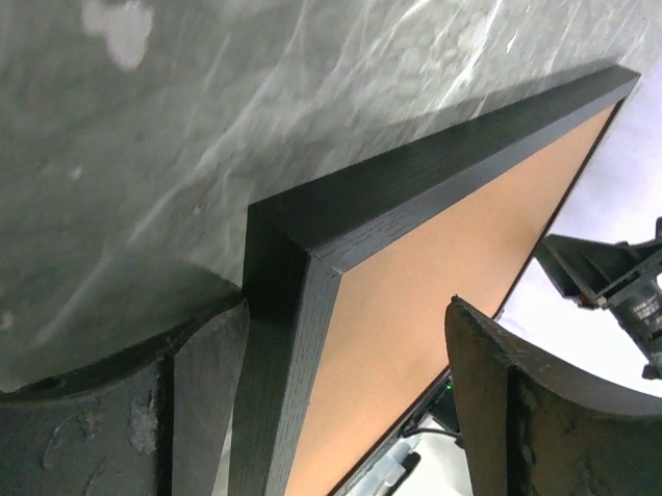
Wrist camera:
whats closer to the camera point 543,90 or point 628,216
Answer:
point 543,90
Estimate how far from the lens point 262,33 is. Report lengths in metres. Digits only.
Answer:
0.101
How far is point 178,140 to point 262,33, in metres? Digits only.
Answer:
0.030
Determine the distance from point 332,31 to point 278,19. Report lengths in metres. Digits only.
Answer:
0.019
